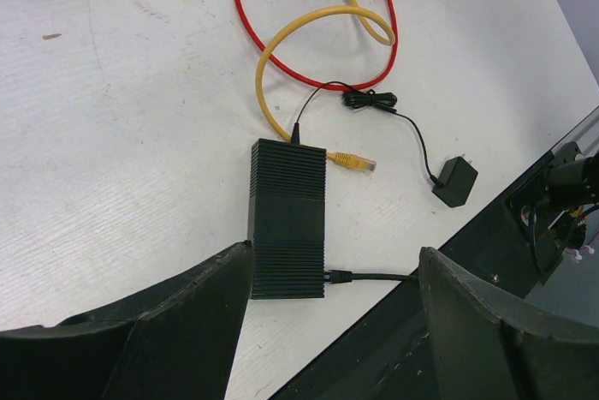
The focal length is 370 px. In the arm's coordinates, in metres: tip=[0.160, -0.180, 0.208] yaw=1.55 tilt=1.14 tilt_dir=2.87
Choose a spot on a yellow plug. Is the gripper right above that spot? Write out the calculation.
Yellow plug: at (347, 160)
Going straight down, the gripper lands at: (235, 266)
Error right in the image ≈ 0.104 m
Error up in the image ≈ 0.110 m
Image right, in the arm's axes = (cos(yaw), sin(yaw)) = (cos(1.55), sin(1.55)) = (0.021, 1.000)
Image up, in the arm's axes = (-sin(yaw), cos(yaw)) = (-1.000, 0.021)
Move = error right × image right + error up × image up = 0.104 × (0.021, 1.000) + 0.110 × (-1.000, 0.021) = (-0.108, 0.106) m
Target = tip + move = (0.160, -0.180) + (-0.108, 0.106) = (0.052, -0.074) m
Distance to move = √((-0.108)² + 0.106²) = 0.151 m
Lined up (within 0.02 m)? 0.151 ≥ 0.02, so no
